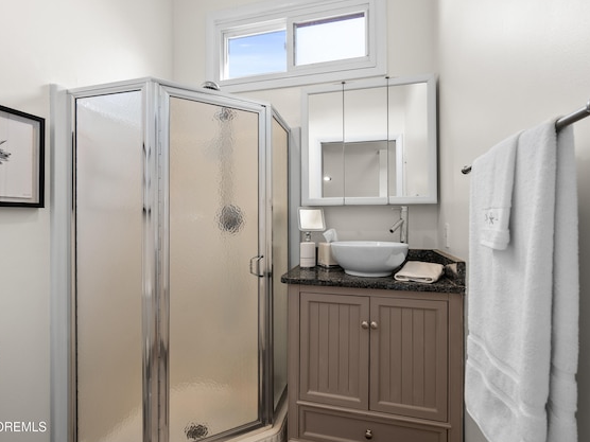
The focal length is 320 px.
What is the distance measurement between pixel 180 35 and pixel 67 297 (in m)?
2.05

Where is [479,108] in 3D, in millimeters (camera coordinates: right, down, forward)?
(716, -439, 1263)

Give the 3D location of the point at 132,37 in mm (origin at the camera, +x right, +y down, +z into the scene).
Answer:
(-1034, -1164, 1952)

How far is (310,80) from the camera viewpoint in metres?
2.21

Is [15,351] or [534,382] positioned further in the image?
[15,351]

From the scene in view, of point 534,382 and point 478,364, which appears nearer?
point 534,382

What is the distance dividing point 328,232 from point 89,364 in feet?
4.76

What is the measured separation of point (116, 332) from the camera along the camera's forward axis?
1.42 m

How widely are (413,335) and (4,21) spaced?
2.21 m

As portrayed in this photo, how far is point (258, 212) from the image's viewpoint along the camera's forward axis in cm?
169

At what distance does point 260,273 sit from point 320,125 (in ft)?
3.64

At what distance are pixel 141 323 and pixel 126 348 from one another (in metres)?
0.15

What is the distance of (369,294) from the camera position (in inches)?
60.7

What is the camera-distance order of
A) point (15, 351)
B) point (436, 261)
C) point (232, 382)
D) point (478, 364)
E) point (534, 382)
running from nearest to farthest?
point (534, 382)
point (478, 364)
point (15, 351)
point (232, 382)
point (436, 261)

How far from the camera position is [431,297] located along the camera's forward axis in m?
1.48

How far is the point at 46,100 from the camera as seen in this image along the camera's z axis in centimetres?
139

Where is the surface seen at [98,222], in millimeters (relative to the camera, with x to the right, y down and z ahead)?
(-923, 5, 1438)

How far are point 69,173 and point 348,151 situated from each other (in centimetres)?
160

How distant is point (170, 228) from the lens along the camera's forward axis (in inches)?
56.1

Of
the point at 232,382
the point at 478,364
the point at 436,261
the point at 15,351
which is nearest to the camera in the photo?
the point at 478,364

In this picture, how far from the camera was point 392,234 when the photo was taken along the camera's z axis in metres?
2.07

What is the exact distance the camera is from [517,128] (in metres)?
0.95
